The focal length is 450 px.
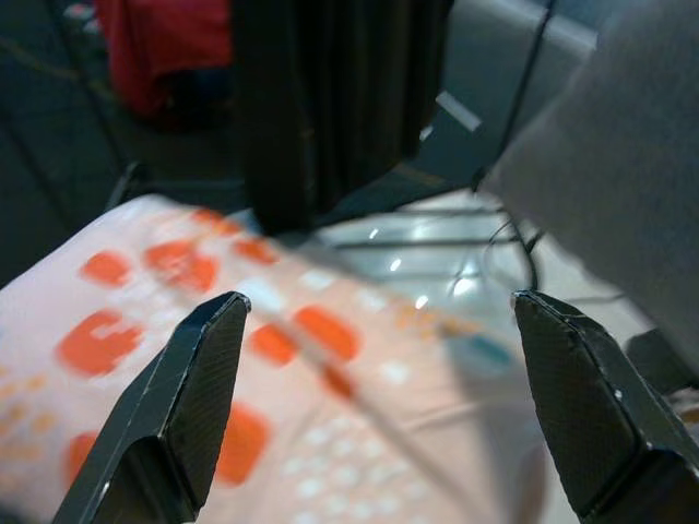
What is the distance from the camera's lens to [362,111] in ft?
1.716

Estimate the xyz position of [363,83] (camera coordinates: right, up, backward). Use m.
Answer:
(0.015, 0.197, -0.499)

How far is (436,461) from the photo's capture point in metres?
0.338

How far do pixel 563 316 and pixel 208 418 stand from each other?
2.89 inches

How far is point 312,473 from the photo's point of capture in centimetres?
32.7

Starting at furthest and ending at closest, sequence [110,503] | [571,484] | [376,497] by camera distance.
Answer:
[376,497] → [571,484] → [110,503]

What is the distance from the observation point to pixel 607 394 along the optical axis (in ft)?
0.244

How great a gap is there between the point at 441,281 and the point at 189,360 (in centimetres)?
96.5

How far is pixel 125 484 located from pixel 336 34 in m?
0.457

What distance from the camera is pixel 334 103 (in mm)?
491

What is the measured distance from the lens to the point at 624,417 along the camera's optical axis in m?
0.070

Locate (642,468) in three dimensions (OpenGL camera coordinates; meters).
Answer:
(0.044, -0.031, -0.067)

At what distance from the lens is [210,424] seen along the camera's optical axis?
84 millimetres

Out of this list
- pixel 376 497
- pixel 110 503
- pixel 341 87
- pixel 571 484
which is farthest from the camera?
pixel 341 87

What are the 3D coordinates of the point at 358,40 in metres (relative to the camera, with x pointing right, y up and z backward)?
(0.010, 0.227, -0.462)

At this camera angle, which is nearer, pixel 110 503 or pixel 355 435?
pixel 110 503

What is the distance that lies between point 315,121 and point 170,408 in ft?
1.497

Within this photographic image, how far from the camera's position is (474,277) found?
102.5 cm

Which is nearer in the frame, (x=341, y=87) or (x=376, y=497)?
(x=376, y=497)

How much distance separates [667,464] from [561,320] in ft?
0.106

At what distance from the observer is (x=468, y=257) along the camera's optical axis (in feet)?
3.510

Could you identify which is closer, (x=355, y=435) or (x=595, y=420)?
(x=595, y=420)
